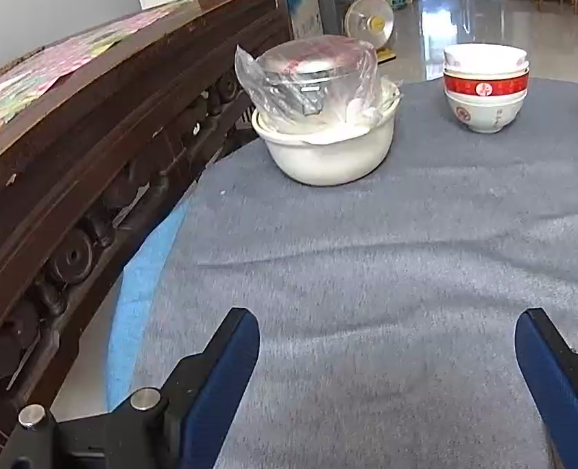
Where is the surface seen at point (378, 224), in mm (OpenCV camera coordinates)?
(94, -10, 438)

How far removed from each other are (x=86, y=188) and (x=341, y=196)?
0.297 metres

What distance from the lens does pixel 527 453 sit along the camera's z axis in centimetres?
22.5

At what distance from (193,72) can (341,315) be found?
17.21 inches

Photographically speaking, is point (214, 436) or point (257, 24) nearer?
point (214, 436)

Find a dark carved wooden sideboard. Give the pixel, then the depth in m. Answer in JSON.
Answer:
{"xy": [62, 159], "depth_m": 0.393}

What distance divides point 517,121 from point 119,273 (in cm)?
57.9

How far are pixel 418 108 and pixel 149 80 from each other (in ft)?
1.327

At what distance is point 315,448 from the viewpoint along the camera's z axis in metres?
0.277

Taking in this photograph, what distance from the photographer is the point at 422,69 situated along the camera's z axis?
2.311 m

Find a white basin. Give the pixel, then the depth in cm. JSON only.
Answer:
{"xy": [326, 151], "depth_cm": 45.7}

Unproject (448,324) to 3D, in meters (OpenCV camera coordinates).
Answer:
(0.128, 0.076, 0.325)

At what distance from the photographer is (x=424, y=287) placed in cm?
35.9

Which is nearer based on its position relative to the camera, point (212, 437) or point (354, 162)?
point (212, 437)

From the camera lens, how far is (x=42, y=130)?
36.0cm

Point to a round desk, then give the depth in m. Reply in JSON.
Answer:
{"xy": [384, 268], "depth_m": 0.387}

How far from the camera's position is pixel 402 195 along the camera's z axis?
1.523 feet

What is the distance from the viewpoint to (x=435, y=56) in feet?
8.051

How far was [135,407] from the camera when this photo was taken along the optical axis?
7.9 centimetres

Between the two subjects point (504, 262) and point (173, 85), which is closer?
point (504, 262)
